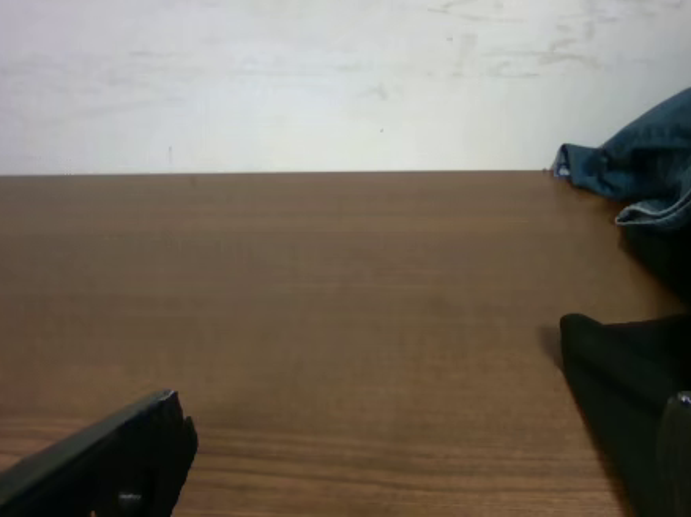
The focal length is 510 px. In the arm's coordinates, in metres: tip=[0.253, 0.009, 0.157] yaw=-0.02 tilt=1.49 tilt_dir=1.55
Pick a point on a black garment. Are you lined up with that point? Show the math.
Black garment: at (633, 375)
Going straight down, the gripper lands: below the image
Gap right in the image ~ 0.120 m
Gap up in the image ~ 0.156 m
Image right, in the arm's axes = (cos(yaw), sin(yaw)) = (cos(-0.02), sin(-0.02)) = (1.000, -0.020)
Image up, in the arm's axes = (-sin(yaw), cos(yaw)) = (0.020, 1.000)
Move = gap right * image right + gap up * image up = 0.120 * (1.000, -0.020) + 0.156 * (0.020, 1.000) = (0.123, 0.154) m
New position = tip + move = (0.253, 0.009) + (0.123, 0.154) = (0.376, 0.163) m
Distance to move = sqrt(0.123**2 + 0.154**2) = 0.197 m
Lined up (within 0.02 m)? 0.197 >= 0.02, so no
